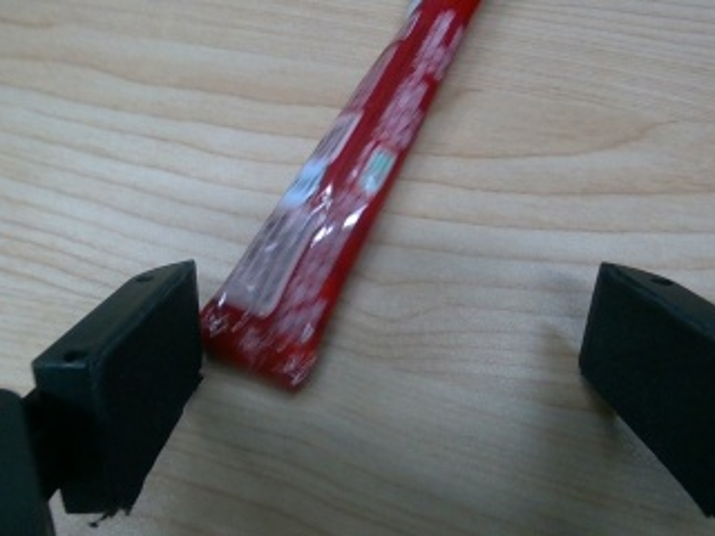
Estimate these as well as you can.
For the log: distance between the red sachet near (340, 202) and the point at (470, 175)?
1.4 inches.
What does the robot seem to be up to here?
Picking up a packet
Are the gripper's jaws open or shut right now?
Open
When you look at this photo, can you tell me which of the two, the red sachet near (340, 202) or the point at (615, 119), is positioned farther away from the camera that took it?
The point at (615, 119).
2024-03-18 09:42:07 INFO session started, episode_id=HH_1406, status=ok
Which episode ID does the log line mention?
The log line gives the episode ID as HH_1406.
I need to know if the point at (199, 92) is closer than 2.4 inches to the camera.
No.
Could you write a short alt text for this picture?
A shiny red packet lies on a light wooden surface between two black gripper fingers.
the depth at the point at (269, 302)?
4.0 inches.
